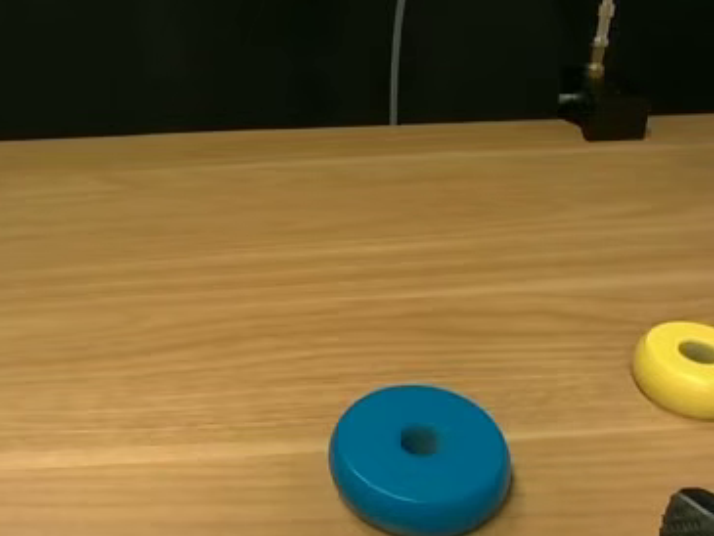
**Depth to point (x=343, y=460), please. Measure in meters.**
Maybe 0.279 meters.

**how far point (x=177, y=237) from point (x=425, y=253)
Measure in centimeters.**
My estimate is 14.7 centimeters.

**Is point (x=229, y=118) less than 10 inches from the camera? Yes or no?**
no

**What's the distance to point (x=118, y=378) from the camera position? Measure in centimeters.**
Somewhere near 34.1 centimeters.

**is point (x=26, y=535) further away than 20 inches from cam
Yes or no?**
no

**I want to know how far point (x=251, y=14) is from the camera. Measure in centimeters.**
Roughly 65.1 centimeters from the viewpoint.

